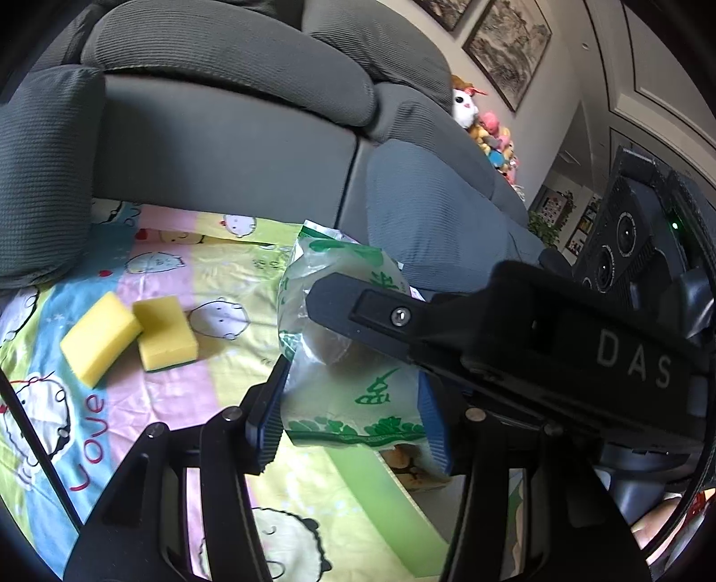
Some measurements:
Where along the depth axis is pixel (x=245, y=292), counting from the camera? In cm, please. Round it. I'd say 37 centimetres.
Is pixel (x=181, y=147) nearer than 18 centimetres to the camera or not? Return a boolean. false
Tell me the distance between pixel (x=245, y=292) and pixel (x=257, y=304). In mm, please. Somewhere around 33 millimetres.
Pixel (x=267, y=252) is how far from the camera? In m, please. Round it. Estimated at 0.50 metres.
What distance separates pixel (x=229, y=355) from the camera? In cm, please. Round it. Close to 27 centimetres.
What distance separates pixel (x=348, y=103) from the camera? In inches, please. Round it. It's about 20 inches away.
